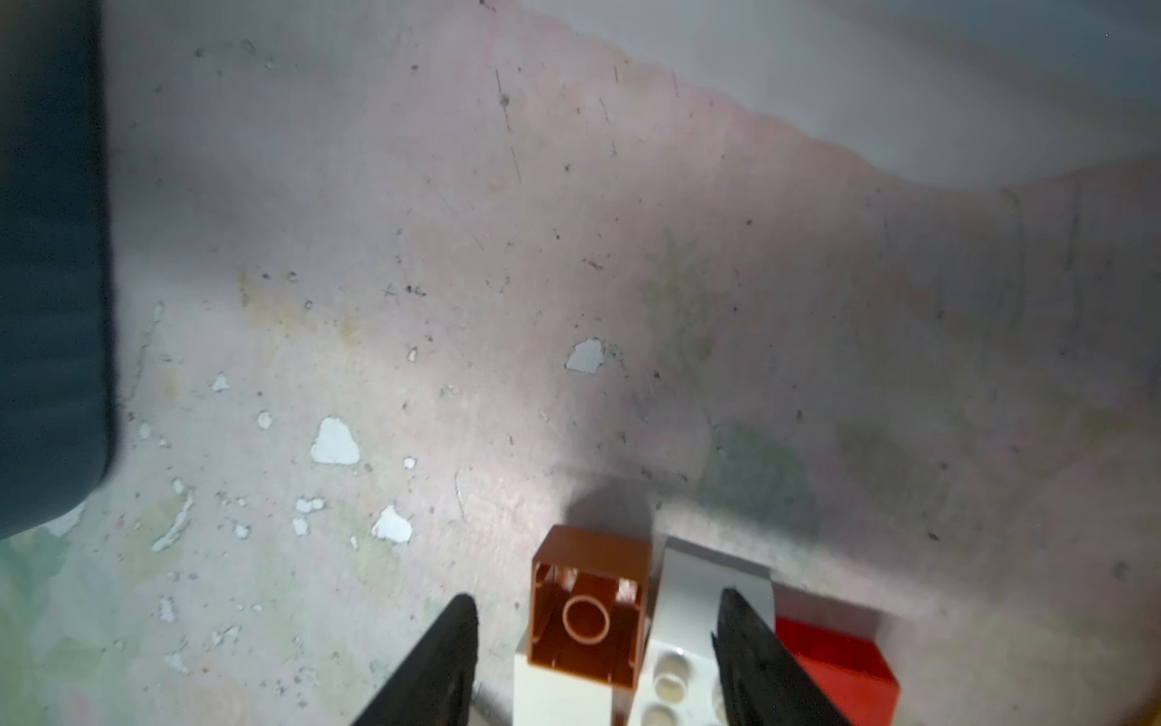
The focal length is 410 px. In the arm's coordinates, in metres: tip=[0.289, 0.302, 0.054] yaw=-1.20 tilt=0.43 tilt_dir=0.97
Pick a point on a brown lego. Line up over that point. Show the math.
Brown lego: at (590, 568)
Spot straight below the gripper: (602, 566)
Error right in the picture ≈ -0.002 m
Error up in the picture ≈ 0.002 m
Picture right, in the arm's axes = (cos(yaw), sin(yaw)) = (cos(-1.20), sin(-1.20)) = (0.362, -0.932)
Picture up, in the arm's axes = (-sin(yaw), cos(yaw)) = (0.932, 0.362)
Move = error right × picture right + error up × picture up = -0.002 × (0.362, -0.932) + 0.002 × (0.932, 0.362) = (0.001, 0.003) m
Target = tip + move = (0.289, 0.302) + (0.001, 0.003) = (0.290, 0.305) m
Length of the move = √(0.001² + 0.003²) = 0.003 m
Lined up before moving (within 0.02 m)? 0.003 < 0.02, so yes
